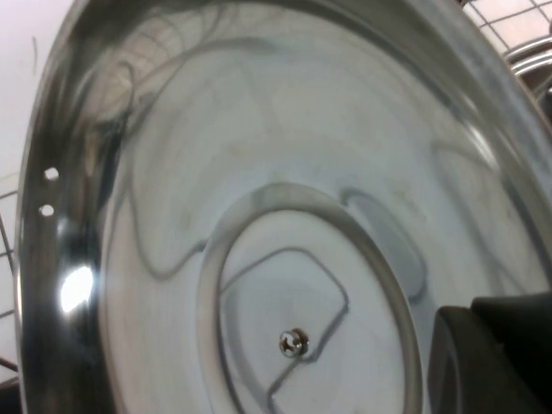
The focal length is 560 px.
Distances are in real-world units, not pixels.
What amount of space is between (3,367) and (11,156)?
0.522 ft

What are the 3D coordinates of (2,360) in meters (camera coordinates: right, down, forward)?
(-0.159, 0.090, 0.333)

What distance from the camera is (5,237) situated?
0.376m

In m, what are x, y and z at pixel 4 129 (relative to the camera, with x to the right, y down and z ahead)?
(-0.188, -0.054, 0.396)

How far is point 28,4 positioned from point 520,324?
333 millimetres

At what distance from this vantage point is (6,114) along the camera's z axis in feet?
1.273

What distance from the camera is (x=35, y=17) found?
1.120 ft

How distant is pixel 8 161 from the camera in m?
0.417

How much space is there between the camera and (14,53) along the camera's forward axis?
35.5 cm

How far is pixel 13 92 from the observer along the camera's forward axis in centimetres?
37.8

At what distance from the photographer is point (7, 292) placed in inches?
14.01

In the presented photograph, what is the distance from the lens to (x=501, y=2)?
451mm

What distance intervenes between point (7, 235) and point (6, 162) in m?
0.069

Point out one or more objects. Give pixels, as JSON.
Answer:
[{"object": "pot lid", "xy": [267, 191]}]
